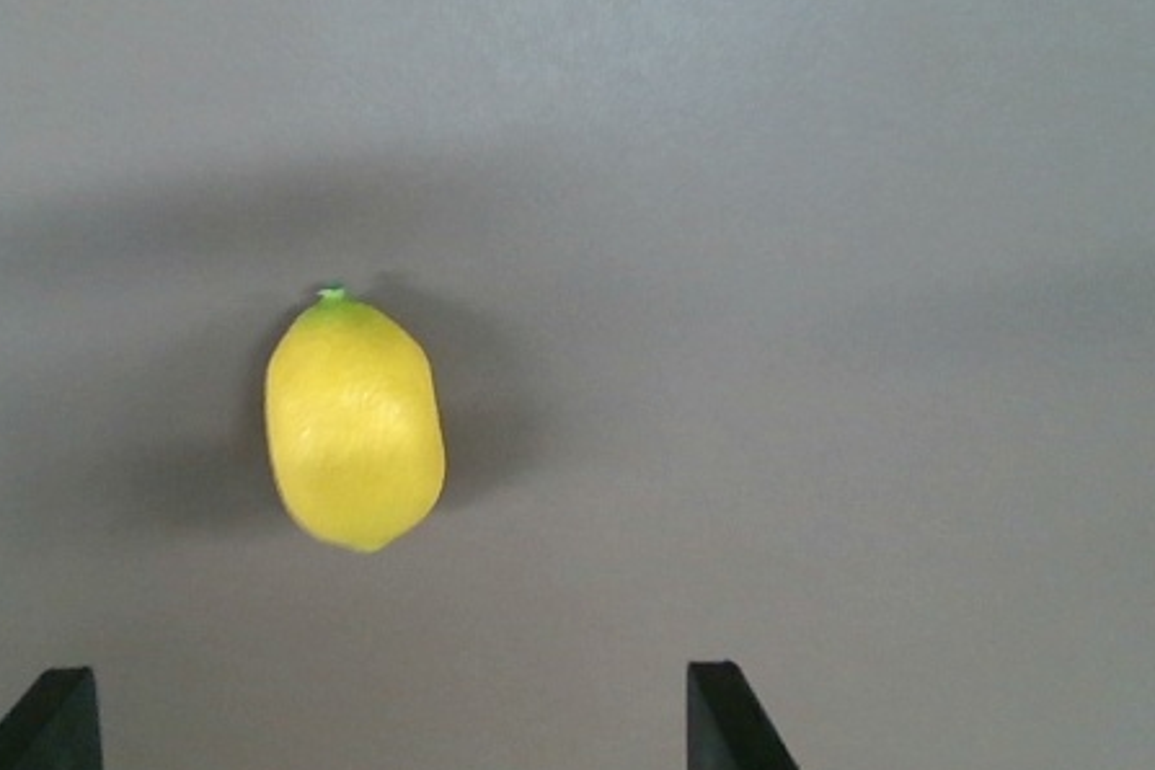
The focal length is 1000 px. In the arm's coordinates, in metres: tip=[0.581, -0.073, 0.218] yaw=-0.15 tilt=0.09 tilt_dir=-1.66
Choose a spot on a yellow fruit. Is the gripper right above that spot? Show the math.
Yellow fruit: pixel (355, 432)
Going straight down, the gripper lands at: (421, 382)
Offset right in the picture ≈ -0.021 m
Offset up in the picture ≈ -0.013 m
Picture right, in the arm's axes = (cos(yaw), sin(yaw)) = (cos(-0.15), sin(-0.15)) = (0.989, -0.149)
Picture up, in the arm's axes = (-sin(yaw), cos(yaw)) = (0.149, 0.989)
Move = offset right × picture right + offset up × picture up = -0.021 × (0.989, -0.149) + (-0.013) × (0.149, 0.989) = (-0.023, -0.010) m
New position = tip + move = (0.581, -0.073) + (-0.023, -0.010) = (0.558, -0.083) m
Distance to move = √((-0.023)² + (-0.010)²) = 0.025 m
Lined up (within 0.02 m)? 0.025 ≥ 0.02, so no
